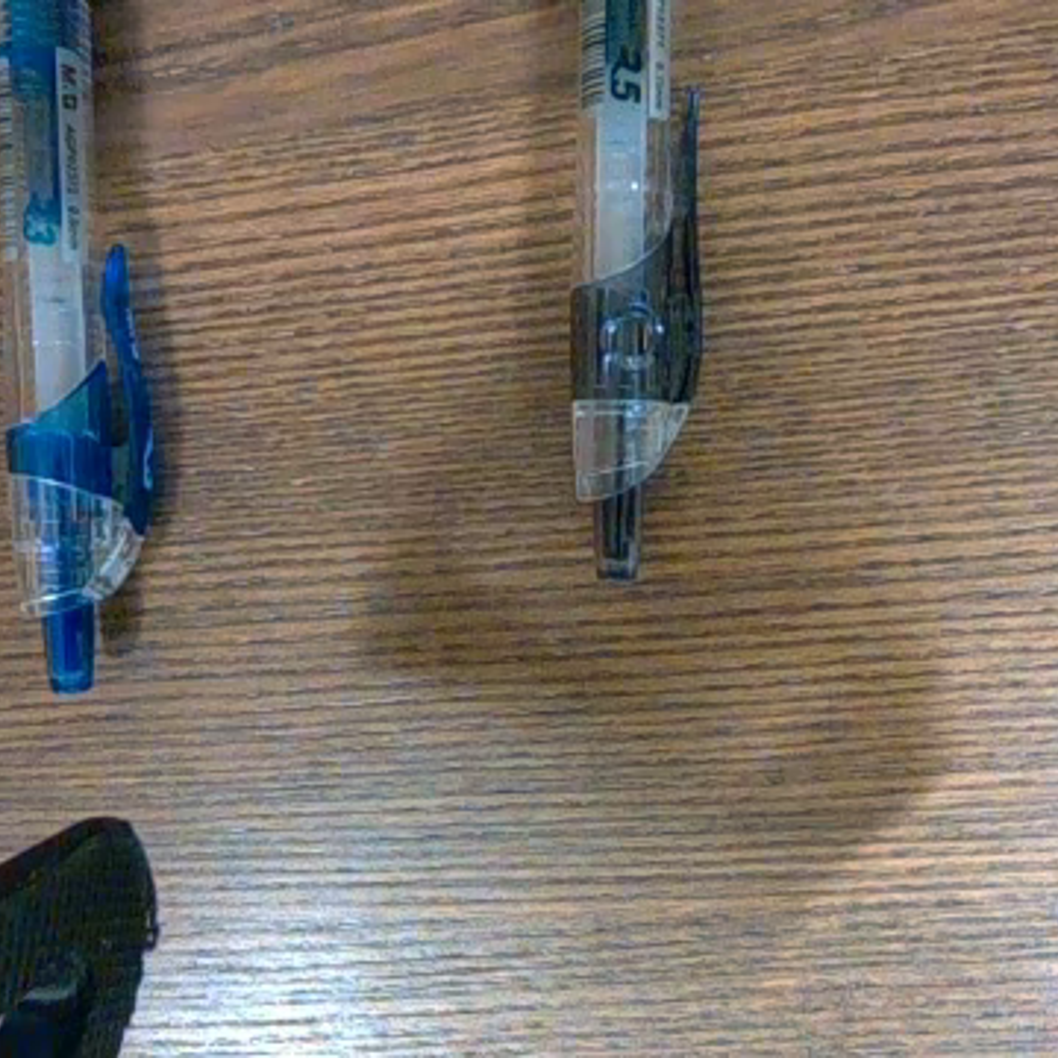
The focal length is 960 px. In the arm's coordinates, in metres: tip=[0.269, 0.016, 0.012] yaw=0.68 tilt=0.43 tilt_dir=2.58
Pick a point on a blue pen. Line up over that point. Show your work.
Blue pen: at (77, 474)
Going straight down, the gripper lands at: (647, 797)
Error right in the picture ≈ -0.068 m
Error up in the picture ≈ 0.040 m
Picture right, in the arm's axes = (cos(yaw), sin(yaw)) = (cos(0.68), sin(0.68)) = (0.778, 0.629)
Picture up, in the arm's axes = (-sin(yaw), cos(yaw)) = (-0.629, 0.778)
Move = error right × picture right + error up × picture up = -0.068 × (0.778, 0.629) + 0.040 × (-0.629, 0.778) = (-0.078, -0.012) m
New position = tip + move = (0.269, 0.016) + (-0.078, -0.012) = (0.191, 0.004) m
Length of the move = √((-0.078)² + (-0.012)²) = 0.079 m
Already lined up (within 0.02 m)? 0.079 ≥ 0.02, so no
